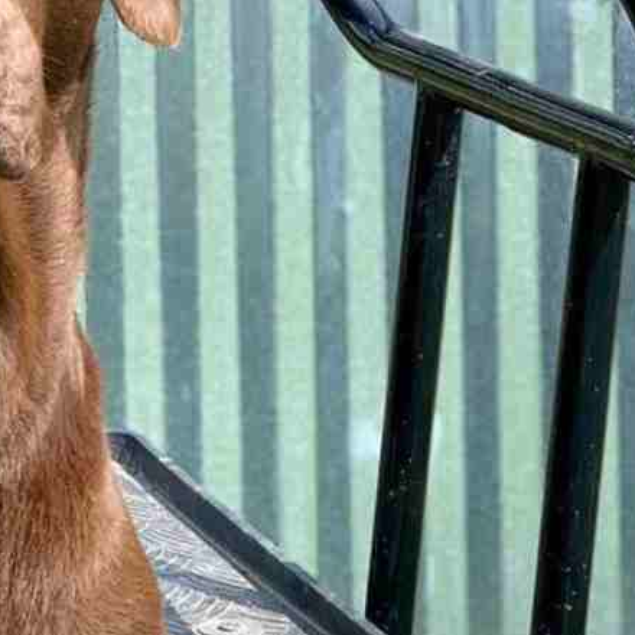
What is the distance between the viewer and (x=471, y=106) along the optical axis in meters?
3.23

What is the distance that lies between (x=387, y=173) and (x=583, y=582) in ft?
10.3

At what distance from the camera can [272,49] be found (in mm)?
5921

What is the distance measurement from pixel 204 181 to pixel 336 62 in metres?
0.38

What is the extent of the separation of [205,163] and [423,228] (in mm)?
2567

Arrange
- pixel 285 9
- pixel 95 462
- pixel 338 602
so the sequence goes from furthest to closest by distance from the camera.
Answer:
1. pixel 285 9
2. pixel 338 602
3. pixel 95 462

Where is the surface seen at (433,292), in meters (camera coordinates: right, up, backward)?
(0.14, 0.03, -3.47)

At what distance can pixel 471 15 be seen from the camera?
5.92 metres

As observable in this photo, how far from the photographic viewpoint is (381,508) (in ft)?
11.8

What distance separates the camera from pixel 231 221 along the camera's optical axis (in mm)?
5983

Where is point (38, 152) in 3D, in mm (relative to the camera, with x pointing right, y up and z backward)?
(-255, 151, -2538)

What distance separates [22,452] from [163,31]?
0.46 meters

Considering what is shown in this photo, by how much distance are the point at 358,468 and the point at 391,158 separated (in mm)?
675

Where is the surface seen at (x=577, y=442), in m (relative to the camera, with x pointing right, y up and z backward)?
(0.27, -0.13, -2.85)

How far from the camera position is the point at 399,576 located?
11.7 feet

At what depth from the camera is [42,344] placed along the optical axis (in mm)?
2622

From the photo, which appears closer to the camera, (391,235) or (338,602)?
(338,602)

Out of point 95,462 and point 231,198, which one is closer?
point 95,462

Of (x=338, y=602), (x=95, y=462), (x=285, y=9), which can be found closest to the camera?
(x=95, y=462)

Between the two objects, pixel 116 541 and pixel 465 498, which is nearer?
pixel 116 541

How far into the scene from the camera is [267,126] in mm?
5945

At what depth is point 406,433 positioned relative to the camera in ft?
11.6

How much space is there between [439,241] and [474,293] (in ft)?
8.55
